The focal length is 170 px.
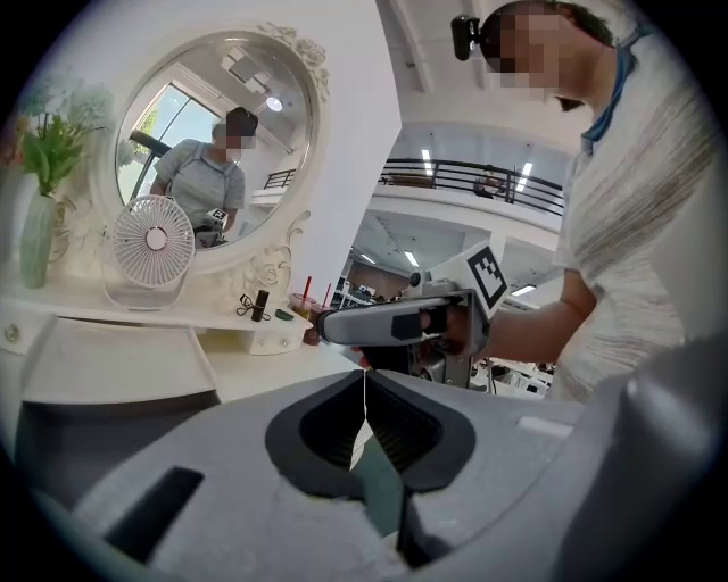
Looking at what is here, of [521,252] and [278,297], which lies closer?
[278,297]

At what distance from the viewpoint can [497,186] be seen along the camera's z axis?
7.044 ft

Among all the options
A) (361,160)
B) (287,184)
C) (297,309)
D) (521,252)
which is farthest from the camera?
(521,252)

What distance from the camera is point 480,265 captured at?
0.474ft

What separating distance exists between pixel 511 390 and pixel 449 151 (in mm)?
5321

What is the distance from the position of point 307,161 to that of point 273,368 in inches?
22.62

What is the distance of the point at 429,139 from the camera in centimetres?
354.7

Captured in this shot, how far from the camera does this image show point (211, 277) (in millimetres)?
324

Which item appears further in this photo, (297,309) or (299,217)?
(297,309)

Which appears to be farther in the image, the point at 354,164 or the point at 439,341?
the point at 354,164

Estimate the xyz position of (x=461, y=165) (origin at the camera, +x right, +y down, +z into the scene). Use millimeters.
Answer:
(1739, -2224, 2475)

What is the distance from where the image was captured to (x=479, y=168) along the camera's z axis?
2.31m

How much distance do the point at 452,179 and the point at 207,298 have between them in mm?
3572

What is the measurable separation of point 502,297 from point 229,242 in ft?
1.74

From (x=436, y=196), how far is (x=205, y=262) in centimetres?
288.7

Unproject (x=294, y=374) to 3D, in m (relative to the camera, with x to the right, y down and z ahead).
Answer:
(-0.174, 0.213, 0.377)

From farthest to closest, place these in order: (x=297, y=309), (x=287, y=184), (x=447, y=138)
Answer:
(x=447, y=138) → (x=297, y=309) → (x=287, y=184)

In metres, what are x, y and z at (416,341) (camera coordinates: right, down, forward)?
(0.042, 0.044, 0.133)

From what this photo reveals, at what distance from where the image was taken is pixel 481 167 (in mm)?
2282

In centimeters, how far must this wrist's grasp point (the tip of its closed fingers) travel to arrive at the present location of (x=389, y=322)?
3.6

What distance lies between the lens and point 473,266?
0.14m

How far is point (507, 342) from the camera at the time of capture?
0.16m

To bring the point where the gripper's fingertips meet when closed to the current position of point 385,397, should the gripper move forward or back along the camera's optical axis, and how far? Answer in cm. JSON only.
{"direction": "back", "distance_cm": 3.1}

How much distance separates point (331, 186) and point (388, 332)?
0.60 metres

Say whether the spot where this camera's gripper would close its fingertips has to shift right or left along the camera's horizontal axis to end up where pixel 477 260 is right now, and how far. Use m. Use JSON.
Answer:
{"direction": "right", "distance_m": 0.098}

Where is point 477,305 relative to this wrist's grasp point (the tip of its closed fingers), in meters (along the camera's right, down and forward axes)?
(0.090, -0.038, 0.024)

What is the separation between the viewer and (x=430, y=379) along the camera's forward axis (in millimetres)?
150
